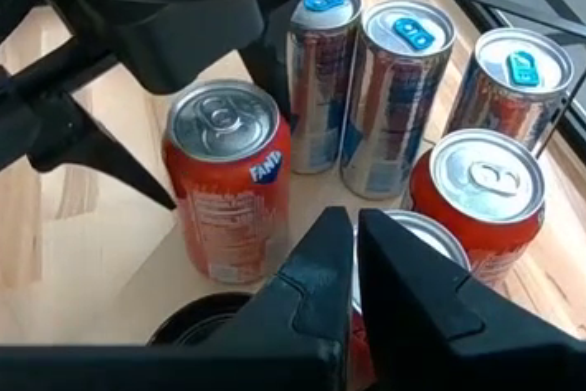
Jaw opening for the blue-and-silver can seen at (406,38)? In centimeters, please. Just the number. 4.8
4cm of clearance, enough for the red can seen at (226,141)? No
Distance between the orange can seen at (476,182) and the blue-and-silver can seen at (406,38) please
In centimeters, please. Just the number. 9.1
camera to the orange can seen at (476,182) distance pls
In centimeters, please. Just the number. 24.6
